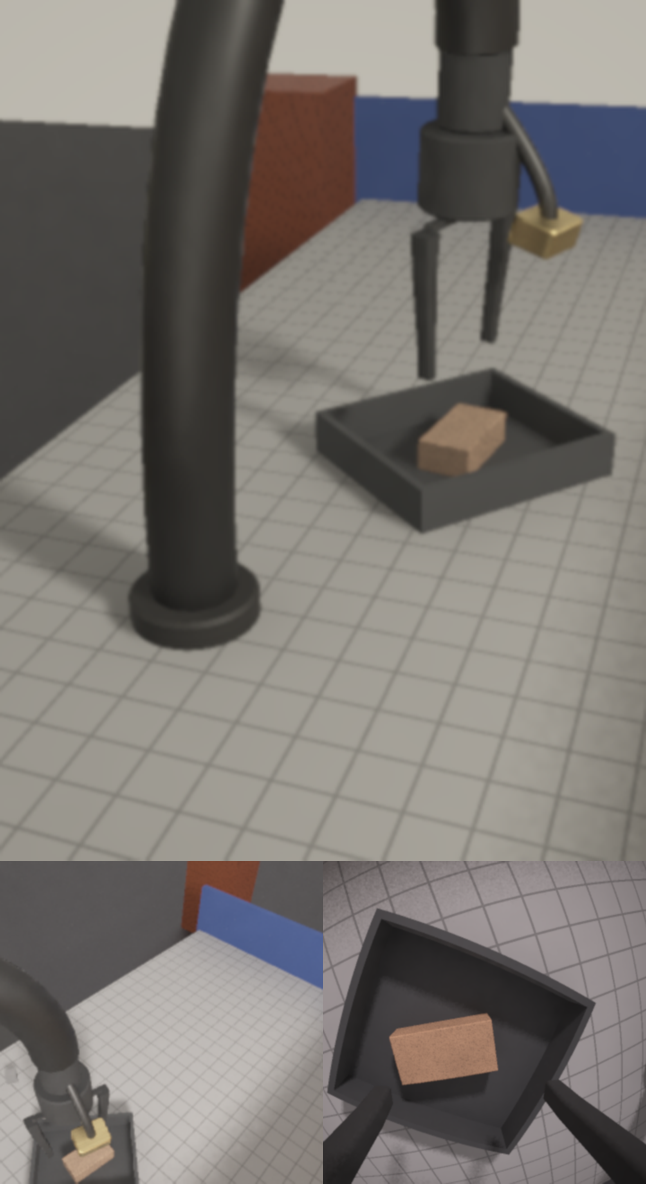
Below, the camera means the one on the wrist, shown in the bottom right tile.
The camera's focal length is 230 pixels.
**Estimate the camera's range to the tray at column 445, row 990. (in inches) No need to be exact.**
8 in or so.

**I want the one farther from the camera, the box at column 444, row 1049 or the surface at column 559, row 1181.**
The surface at column 559, row 1181, by depth.

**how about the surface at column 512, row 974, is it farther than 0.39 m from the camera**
no

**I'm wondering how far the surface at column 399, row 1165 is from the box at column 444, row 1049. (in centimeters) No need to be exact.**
~19 cm

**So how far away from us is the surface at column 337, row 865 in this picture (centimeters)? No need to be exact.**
That's 15 cm.

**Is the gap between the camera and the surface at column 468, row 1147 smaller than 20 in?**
yes

